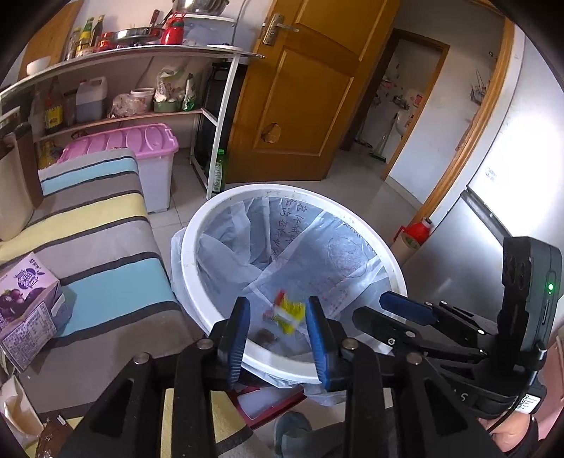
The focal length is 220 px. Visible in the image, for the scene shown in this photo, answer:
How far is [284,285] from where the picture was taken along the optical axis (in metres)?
0.35

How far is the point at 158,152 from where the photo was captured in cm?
64.7

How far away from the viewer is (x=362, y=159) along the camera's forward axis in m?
2.66

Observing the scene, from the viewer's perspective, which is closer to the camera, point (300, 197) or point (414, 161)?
point (300, 197)

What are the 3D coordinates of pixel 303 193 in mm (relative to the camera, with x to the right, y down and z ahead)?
(33, -74, 297)

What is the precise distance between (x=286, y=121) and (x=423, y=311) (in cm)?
117.3

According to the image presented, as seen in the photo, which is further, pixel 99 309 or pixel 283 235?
pixel 283 235

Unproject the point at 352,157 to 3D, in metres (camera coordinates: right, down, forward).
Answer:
(0.946, -1.151, 2.522)

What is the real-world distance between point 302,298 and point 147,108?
107.0cm

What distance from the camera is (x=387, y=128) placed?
2.83 metres

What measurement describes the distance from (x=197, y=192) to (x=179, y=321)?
1.04m

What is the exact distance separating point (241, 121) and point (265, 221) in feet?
2.88

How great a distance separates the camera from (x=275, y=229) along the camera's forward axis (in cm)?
32.6

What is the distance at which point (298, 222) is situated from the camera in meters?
0.32

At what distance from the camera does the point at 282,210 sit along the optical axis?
12.08 inches

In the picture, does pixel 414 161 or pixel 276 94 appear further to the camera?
pixel 414 161

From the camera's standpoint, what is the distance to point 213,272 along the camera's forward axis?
0.23 m

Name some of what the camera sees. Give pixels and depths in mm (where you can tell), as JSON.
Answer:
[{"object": "yellow snack packet", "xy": [289, 312], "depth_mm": 317}, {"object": "red bottle", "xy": [416, 233], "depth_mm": 942}, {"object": "striped table", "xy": [106, 254], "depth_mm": 144}, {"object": "purple carton", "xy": [25, 310]}, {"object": "white bin", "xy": [190, 247], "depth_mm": 174}, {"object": "pink storage box", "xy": [141, 144], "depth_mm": 650}]
